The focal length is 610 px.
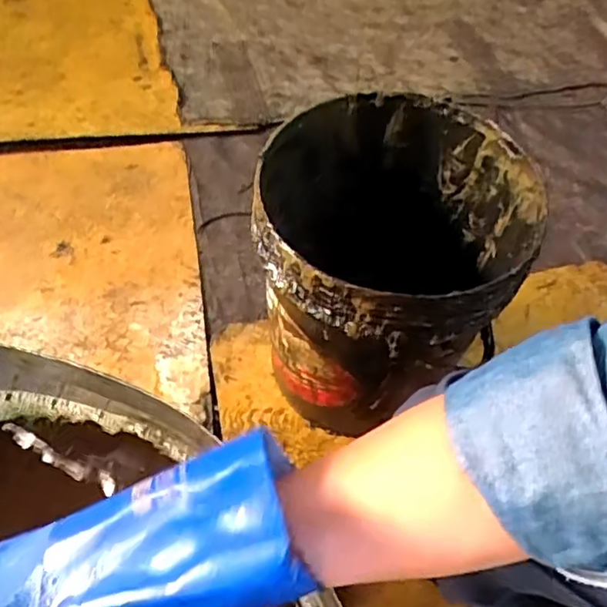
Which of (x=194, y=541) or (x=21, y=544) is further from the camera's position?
(x=21, y=544)

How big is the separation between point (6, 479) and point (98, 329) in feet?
1.46

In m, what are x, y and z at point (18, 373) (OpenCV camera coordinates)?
(-0.225, 0.055, 0.483)

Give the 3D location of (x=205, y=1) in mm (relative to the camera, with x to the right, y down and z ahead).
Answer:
(-222, -683, 1383)

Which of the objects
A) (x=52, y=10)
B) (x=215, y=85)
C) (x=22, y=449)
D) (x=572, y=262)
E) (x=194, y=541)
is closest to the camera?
(x=194, y=541)

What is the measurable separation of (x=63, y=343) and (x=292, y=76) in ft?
2.04

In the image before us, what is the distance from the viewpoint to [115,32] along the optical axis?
1337 mm

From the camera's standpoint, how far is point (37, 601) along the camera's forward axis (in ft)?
0.88

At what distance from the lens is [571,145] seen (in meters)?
1.03

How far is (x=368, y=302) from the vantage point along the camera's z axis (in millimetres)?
540

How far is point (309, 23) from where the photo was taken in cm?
119.0

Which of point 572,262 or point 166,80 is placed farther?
point 166,80

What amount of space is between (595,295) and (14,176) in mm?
965

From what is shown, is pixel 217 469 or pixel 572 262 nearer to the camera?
pixel 217 469

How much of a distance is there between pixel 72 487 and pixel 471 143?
514 millimetres

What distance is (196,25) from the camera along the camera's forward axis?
1.29 m

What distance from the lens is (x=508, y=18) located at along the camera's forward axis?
1.11 m

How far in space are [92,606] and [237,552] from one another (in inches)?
2.74

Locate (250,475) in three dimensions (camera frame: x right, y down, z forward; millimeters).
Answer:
(-24, 78, 277)

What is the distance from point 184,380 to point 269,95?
0.56 m

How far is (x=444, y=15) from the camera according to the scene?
1.13 metres

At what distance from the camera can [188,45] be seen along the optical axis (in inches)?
49.33

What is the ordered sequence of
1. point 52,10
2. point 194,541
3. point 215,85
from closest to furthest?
point 194,541 < point 215,85 < point 52,10
